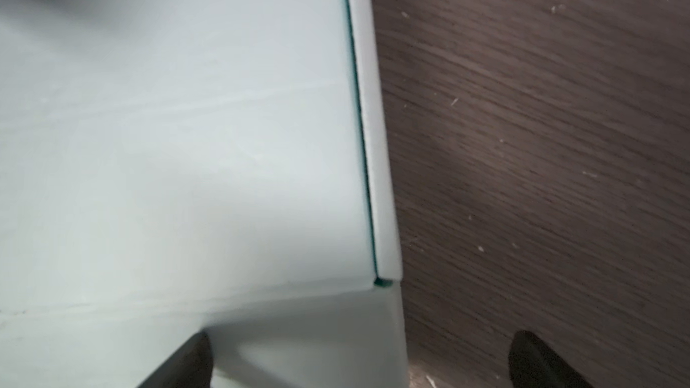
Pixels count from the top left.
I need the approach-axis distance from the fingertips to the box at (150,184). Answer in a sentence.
Ignoring sideways offset, the box at (150,184) is ahead of the fingertips along the gripper's axis by 0.8 inches.

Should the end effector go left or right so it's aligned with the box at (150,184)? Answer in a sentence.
Aligning the TCP with the box at (150,184) requires a shift to the left.

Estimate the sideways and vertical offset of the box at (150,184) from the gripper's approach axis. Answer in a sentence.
To center the box at (150,184) on the tool axis, the gripper moves 2.3 inches to the left and 1.5 inches up.

